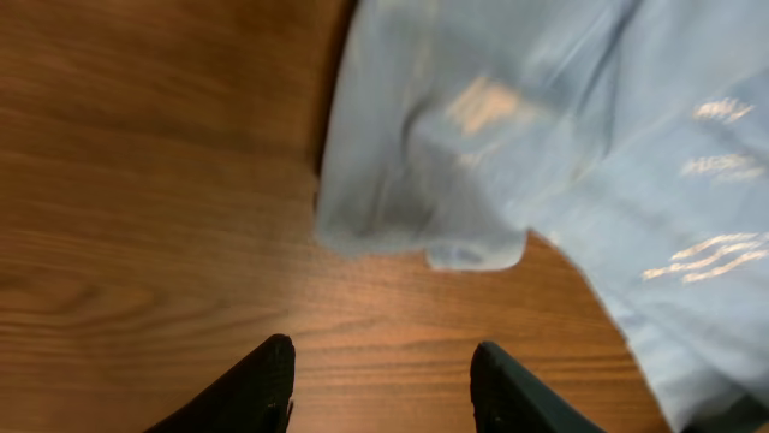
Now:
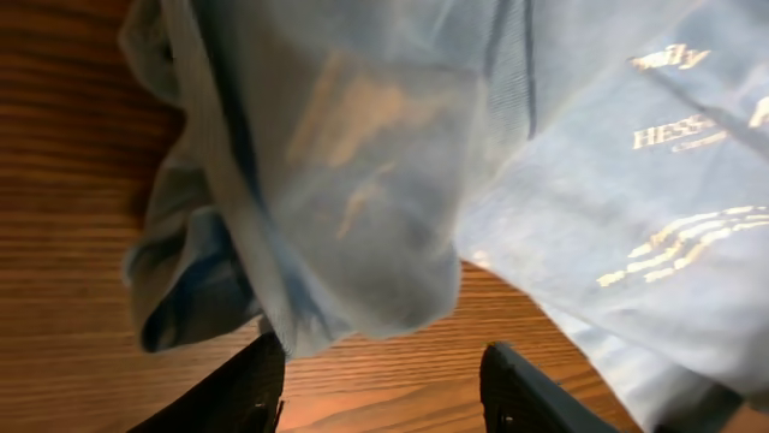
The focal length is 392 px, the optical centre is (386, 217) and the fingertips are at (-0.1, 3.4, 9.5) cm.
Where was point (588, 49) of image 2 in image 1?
[652, 102]
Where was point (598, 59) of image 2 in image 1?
[660, 109]
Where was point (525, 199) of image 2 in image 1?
[596, 199]
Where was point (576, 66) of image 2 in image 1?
[643, 111]
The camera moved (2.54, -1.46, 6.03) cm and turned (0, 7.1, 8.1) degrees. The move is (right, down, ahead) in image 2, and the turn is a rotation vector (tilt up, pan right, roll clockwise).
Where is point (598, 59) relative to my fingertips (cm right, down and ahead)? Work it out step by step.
In image 1: (660, 109)
Lens distortion: small, but the shift is too small to rely on once the turn is undone
Estimated depth: about 10.1 cm
Right of the camera = (x - centre x) * depth / focal length = (598 - 386) * 10.1 / 392 = 5.5 cm
Down from the camera = (y - centre y) * depth / focal length = (59 - 217) * 10.1 / 392 = -4.1 cm
From the fingertips = (right, down, depth) - fingertips = (5.5, -4.1, 10.1) - (-0.1, 3.4, 9.5) = (5.6, -7.5, 0.6) cm
Between the fingers? no
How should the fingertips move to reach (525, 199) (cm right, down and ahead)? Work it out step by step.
In image 1: (596, 199)
Lens distortion: small
Without the rotation = (596, 199) rotated by (0, -7.1, -8.1) degrees = (533, 175)
Disparity in y = 175 - 199 = -24 px
Pixels from centre = 175 - 217 = -42 px
Depth = (focal length * move down - pixels from centre * move ahead) / disparity = (392 * (-1.46) - (-42) * 6.03) / (-24) = (-572.32 - (-253.26)) / (-24) = -319.06 / (-24) = 13.3 cm
Right of the camera = (x - centre x) * depth / focal length = (525 - 386) * 13.3 / 392 = 4.7 cm
Down from the camera = (y - centre y) * depth / focal length = (199 - 217) * 13.3 / 392 = -0.6 cm
From the fingertips = (right, down, depth) - fingertips = (4.7, -0.6, 13.3) - (-0.1, 3.4, 9.5) = (4.8, -4.0, 3.8) cm
Between the fingers? no
